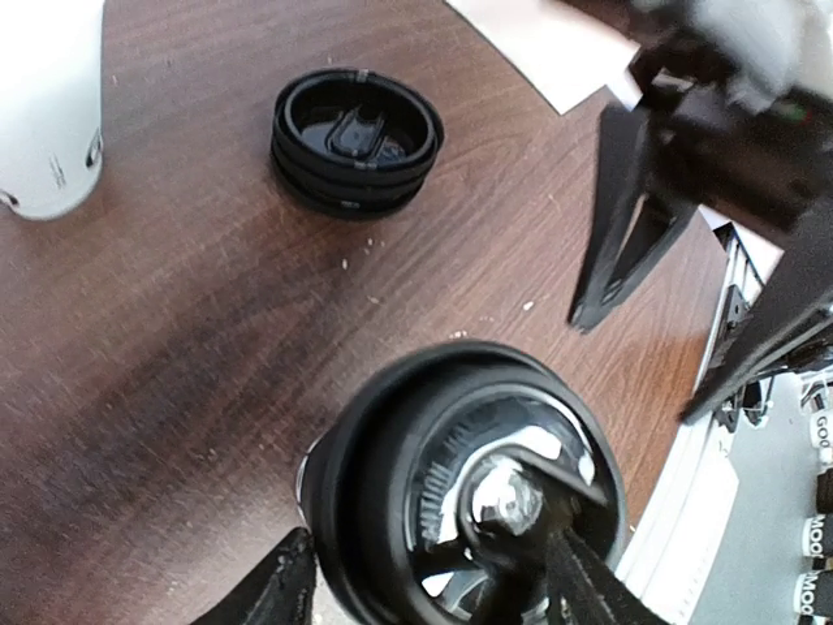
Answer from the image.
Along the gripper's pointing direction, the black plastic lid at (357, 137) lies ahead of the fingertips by 17.9cm.
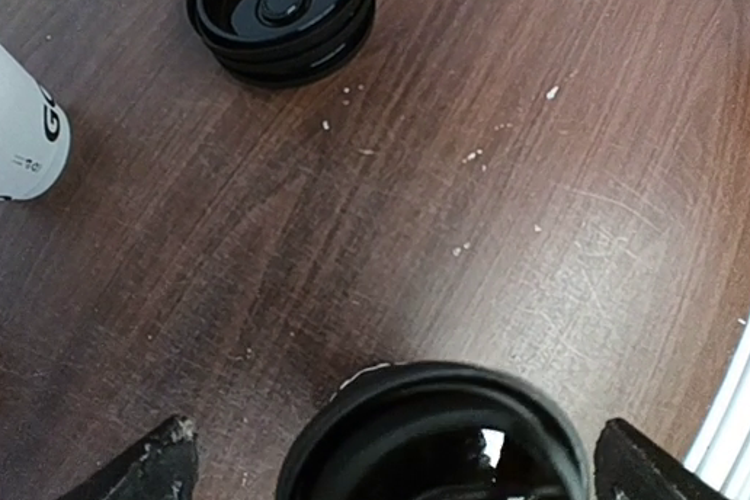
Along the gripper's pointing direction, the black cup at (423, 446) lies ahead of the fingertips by 0.5cm.
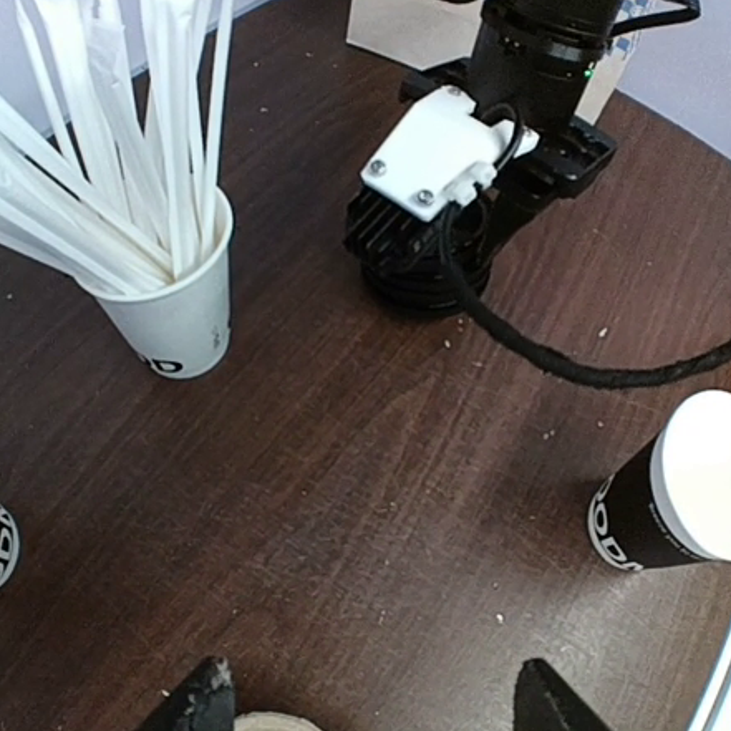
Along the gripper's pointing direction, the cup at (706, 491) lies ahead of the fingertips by 13.0cm.
